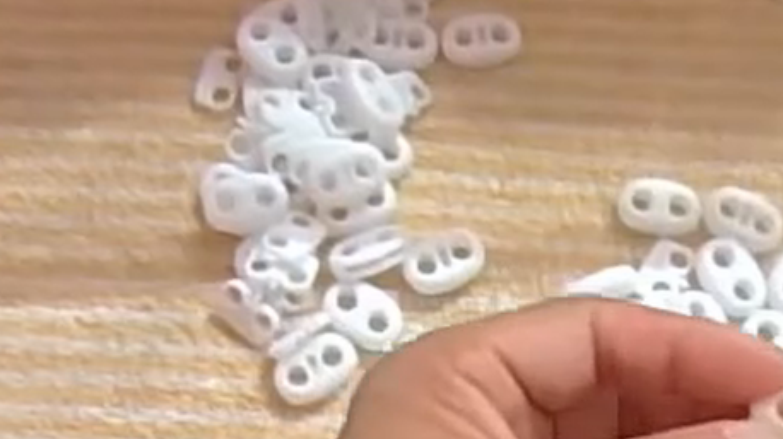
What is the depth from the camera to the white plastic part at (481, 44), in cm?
36.9
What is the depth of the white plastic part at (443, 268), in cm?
34.8
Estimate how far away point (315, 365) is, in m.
0.33
